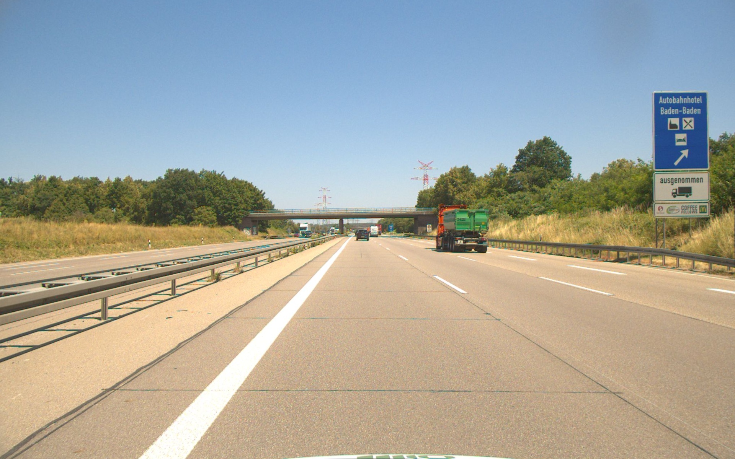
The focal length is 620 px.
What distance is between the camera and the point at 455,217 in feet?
154

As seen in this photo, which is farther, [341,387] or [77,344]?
[77,344]

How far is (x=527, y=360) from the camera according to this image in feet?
24.5

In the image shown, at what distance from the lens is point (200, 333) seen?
902cm

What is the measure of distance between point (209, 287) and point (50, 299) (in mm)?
8697

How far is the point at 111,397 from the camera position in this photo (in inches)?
220

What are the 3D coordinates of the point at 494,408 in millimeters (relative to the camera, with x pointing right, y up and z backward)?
(1055, -1516, -5374)

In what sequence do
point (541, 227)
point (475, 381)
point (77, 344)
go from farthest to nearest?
point (541, 227), point (77, 344), point (475, 381)

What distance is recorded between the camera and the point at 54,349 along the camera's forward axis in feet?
25.9

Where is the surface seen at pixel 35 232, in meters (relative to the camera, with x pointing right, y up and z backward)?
(-28.71, -0.57, -52.57)

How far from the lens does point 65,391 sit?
584 centimetres

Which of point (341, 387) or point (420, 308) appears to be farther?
point (420, 308)

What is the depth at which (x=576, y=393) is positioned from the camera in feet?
19.5

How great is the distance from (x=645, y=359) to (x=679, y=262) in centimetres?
2368

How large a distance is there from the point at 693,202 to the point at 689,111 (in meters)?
4.67

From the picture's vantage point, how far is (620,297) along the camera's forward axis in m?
14.7

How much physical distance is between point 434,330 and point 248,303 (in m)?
4.77

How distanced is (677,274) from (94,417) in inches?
916

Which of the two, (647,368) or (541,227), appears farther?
(541,227)

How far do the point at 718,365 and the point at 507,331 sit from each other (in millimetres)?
3062

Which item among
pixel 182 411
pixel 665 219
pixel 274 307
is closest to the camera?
pixel 182 411

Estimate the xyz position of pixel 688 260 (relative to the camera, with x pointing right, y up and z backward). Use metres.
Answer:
(14.76, -1.55, -28.91)

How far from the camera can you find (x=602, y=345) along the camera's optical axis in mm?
8456
